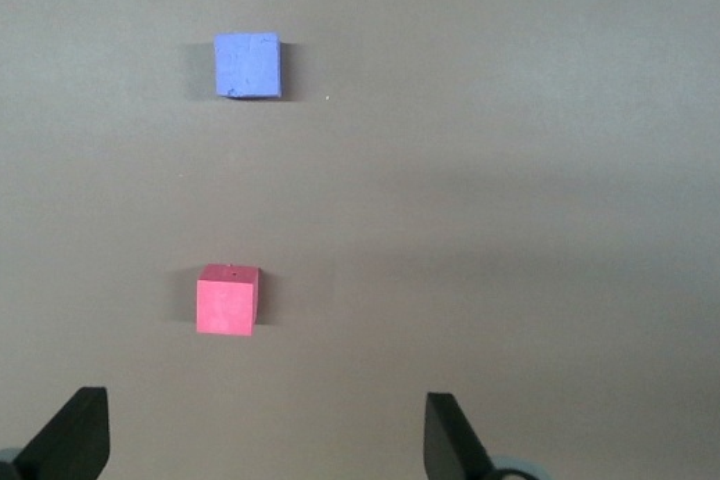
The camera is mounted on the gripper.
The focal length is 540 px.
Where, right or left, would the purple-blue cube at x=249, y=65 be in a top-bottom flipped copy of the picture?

Left.

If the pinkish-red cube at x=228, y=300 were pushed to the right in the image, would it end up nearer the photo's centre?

Yes.

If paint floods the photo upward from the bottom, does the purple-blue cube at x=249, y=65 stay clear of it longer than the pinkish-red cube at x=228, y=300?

Yes.

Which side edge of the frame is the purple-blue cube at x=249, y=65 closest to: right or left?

Left.

